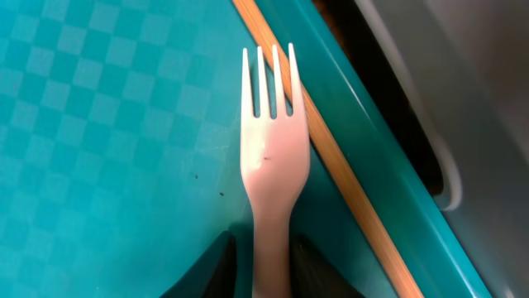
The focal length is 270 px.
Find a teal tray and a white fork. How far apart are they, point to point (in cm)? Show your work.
Teal tray: at (120, 67), depth ≈ 11.5 cm
White fork: at (274, 137), depth ≈ 9.6 cm
Gap across the image ≈ 7.3 cm
Depth gap = 11.5 - 9.6 = 1.9 cm
Straight-line distance = sqrt(gap across the image^2 + depth gap^2) = sqrt(7.3^2 + 1.9^2) = 7.5 cm
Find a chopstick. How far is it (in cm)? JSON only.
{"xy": [364, 213], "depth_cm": 9.5}
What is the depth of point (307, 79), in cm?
9.7
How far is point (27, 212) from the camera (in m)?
0.12
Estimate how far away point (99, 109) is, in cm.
11.5
